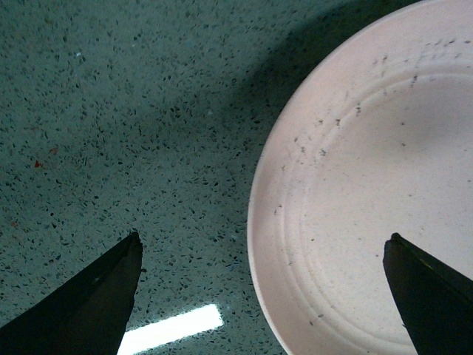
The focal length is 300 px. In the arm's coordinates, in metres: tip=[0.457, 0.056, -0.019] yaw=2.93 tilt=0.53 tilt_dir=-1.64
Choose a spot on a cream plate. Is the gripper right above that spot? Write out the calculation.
Cream plate: at (366, 159)
Going straight down, the gripper lands at: (260, 224)
Error right in the picture ≈ 0.061 m
Error up in the picture ≈ 0.037 m
Picture right, in the arm's axes = (cos(yaw), sin(yaw)) = (cos(2.93), sin(2.93)) = (-0.978, 0.210)
Picture up, in the arm's axes = (-sin(yaw), cos(yaw)) = (-0.210, -0.978)
Move = error right · picture right + error up · picture up = 0.061 · (-0.978, 0.210) + 0.037 · (-0.210, -0.978) = (-0.067, -0.023) m
New position = tip + move = (0.457, 0.056) + (-0.067, -0.023) = (0.390, 0.033) m
Distance to move = √((-0.067)² + (-0.023)²) = 0.071 m
Lined up (within 0.02 m)? 0.071 ≥ 0.02, so no
